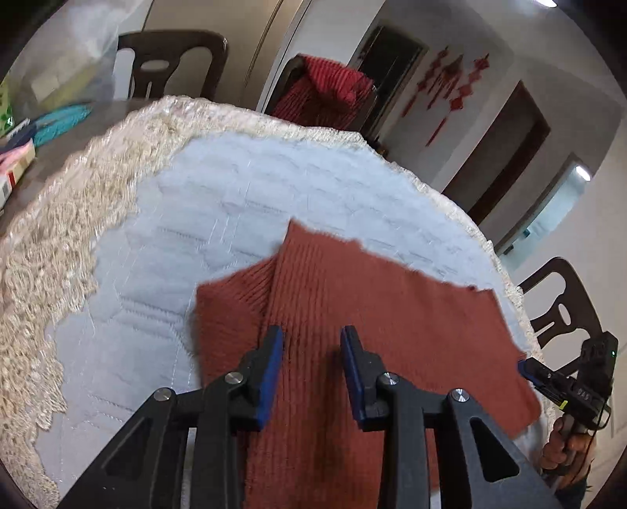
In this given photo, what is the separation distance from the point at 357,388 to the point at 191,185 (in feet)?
0.680

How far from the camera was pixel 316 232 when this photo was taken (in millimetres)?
202

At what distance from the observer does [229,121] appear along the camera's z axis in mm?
325

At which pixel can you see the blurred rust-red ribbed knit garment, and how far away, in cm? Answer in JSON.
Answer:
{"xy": [392, 313], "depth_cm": 17.4}

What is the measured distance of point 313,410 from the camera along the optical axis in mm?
107

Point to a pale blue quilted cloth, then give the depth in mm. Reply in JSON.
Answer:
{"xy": [235, 204], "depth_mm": 201}

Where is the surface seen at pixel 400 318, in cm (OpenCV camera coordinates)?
(7.0, 3.8, 17.4)

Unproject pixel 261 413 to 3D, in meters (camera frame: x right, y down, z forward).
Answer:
(-0.016, 0.047, 0.068)

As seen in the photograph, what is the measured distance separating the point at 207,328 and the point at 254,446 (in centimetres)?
6.5

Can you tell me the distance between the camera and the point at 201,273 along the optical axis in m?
0.146

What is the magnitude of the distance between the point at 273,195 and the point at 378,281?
0.130 metres

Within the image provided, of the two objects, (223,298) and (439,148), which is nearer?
(223,298)

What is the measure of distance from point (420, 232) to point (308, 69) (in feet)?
2.689

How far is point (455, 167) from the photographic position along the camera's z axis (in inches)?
74.42

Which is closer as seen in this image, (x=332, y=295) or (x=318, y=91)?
(x=332, y=295)

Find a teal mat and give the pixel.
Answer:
(59,121)

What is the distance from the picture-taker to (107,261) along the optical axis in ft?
0.389

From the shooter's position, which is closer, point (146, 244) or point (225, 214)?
point (146, 244)

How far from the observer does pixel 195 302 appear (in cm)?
13.3

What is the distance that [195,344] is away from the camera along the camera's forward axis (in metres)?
0.117
